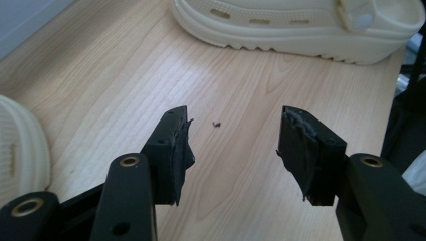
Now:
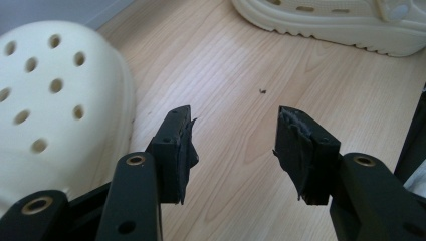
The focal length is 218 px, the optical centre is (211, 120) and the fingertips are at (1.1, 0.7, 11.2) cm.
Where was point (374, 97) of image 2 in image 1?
[343, 115]
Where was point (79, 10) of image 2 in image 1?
out of view
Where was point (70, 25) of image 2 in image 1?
out of view
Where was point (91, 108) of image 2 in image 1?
out of view
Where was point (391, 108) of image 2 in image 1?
[362, 126]
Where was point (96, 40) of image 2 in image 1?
out of view
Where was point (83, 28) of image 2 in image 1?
out of view
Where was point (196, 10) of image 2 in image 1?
[132, 28]
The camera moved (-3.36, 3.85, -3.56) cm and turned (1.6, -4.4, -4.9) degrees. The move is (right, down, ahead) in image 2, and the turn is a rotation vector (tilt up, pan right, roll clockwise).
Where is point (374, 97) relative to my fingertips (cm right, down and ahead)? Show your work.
Match in image 1: (343, 115)
Lens distortion: small
Corrected for the turn = (343, 115) rotated by (-1.6, 4.4, 4.9) degrees = (367, 134)
Shift in y = 134 - 97 = 37 px
Pixels from centre = 134 - 120 = 14 px
Depth = (focal length * move down - pixels from centre * move ahead) / shift = (218 * 3.85 - 14 * (-3.56)) / 37 = (839.3 - (-49.84)) / 37 = 889.14 / 37 = 24.0 cm
Right of the camera: about 18.1 cm
Down from the camera: about -2.5 cm
From the fingertips = (right, down, depth) - fingertips = (18.1, -2.5, 24.0) - (1.1, 0.7, 11.2) = (17.0, -3.2, 12.8) cm
Between the fingers? no
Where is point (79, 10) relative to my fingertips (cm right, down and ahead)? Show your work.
Match in image 1: out of view, so can't triangulate
Depth: about 20.9 cm
Right of the camera: about -12.8 cm
Down from the camera: about -10.6 cm
From the fingertips = (right, down, depth) - fingertips = (-12.8, -10.6, 20.9) - (1.1, 0.7, 11.2) = (-13.9, -11.3, 9.7) cm
Between the fingers? no
